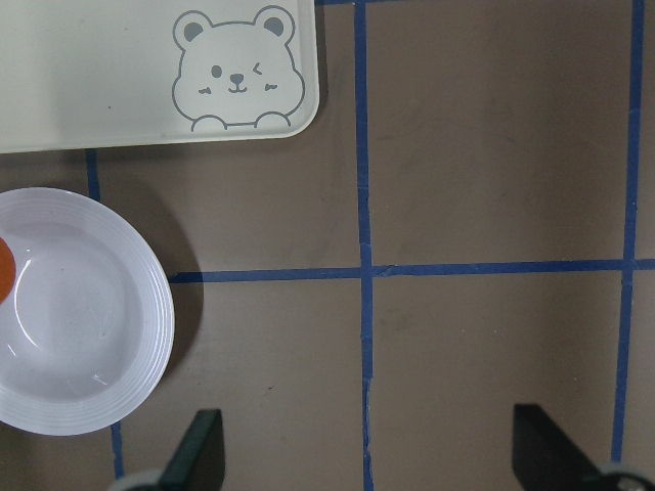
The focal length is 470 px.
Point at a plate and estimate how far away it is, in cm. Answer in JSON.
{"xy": [87, 316], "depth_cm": 43.7}
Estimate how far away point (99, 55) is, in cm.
40.9
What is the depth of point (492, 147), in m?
0.41
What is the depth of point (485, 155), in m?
0.42
